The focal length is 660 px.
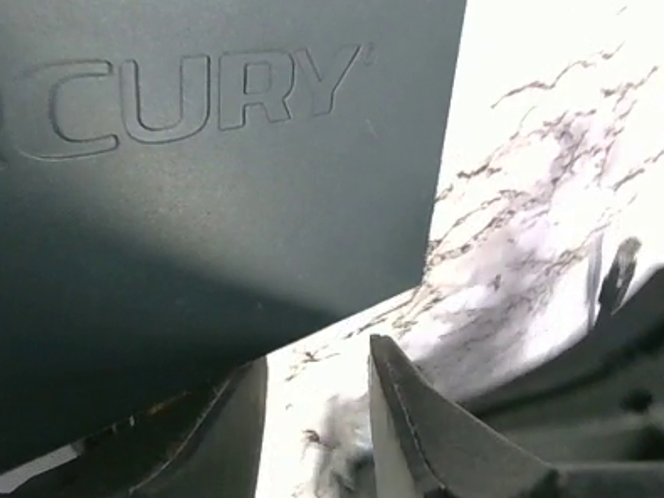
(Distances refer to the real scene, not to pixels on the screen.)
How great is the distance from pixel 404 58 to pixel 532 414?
0.398 ft

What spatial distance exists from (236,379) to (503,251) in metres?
0.14

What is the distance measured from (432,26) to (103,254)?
0.234 ft

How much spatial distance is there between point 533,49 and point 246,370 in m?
0.14

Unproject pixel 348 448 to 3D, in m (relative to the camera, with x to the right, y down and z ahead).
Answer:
(0.005, 0.063, 0.207)

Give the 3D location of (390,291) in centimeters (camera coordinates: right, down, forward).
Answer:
(1.3, 0.9, 14.4)

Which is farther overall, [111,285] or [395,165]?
[395,165]

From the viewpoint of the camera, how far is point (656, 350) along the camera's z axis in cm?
19.9

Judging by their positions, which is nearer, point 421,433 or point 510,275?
point 421,433

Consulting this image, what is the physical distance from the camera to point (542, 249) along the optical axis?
255 mm

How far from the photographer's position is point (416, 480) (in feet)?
0.22

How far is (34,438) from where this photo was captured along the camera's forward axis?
0.09 m

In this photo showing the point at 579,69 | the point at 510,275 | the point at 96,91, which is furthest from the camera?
the point at 510,275

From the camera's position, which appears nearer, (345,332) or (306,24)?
(306,24)

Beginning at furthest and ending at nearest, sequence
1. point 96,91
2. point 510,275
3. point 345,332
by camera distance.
1. point 510,275
2. point 345,332
3. point 96,91

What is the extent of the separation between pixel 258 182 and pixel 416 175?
0.135 ft

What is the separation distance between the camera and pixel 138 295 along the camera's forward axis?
0.10 m

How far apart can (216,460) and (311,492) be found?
123 millimetres

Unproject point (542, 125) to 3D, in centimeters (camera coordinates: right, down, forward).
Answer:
(7.0, -4.1, 21.8)

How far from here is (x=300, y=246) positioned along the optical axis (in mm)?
118

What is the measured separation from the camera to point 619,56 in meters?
0.24

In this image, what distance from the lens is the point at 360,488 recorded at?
21.9cm

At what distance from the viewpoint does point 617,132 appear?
267 mm
